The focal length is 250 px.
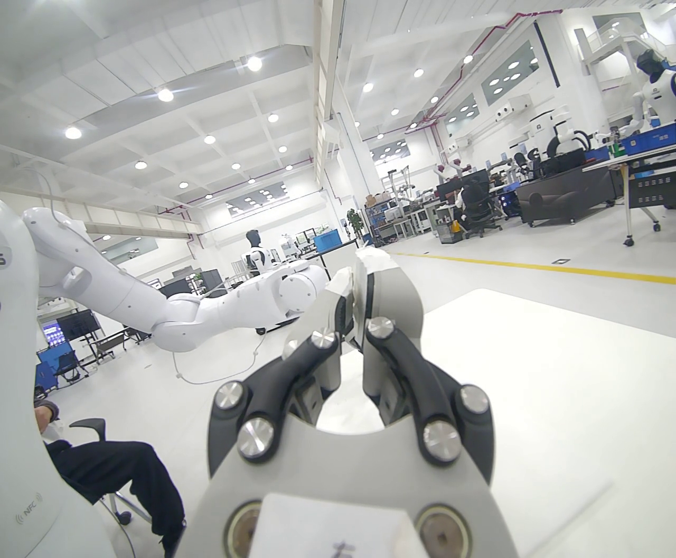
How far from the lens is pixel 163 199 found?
546.5cm

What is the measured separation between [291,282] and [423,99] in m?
6.368

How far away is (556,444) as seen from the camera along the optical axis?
285 mm

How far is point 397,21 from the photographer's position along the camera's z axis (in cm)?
309.4

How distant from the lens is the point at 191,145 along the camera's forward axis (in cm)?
432.2

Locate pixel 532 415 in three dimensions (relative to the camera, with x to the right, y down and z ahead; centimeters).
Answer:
(26.4, 21.8, 33.7)

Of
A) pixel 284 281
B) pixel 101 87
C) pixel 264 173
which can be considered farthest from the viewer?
pixel 264 173

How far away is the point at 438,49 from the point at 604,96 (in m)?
2.978

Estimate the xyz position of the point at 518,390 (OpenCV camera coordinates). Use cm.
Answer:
(27.6, 20.6, 38.5)

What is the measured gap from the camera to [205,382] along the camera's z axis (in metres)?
2.564

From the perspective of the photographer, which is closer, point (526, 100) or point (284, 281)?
point (284, 281)

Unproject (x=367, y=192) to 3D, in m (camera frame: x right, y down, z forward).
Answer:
(0.483, -1.400, 5.097)

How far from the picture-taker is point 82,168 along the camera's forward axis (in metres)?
3.765

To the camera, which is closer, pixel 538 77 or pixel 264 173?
pixel 538 77

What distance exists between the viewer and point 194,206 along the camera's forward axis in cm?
608.9

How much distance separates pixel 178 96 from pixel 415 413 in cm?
449.3

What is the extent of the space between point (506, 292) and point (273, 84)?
4.181 metres

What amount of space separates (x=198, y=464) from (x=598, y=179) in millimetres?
4753

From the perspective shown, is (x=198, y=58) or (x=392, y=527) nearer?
(x=392, y=527)

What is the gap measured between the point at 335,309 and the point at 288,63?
4.410 m

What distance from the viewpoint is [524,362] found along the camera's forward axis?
1.429 ft

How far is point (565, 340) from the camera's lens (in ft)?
1.444

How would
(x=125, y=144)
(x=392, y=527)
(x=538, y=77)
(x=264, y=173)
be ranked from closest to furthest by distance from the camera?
(x=392, y=527) → (x=125, y=144) → (x=538, y=77) → (x=264, y=173)
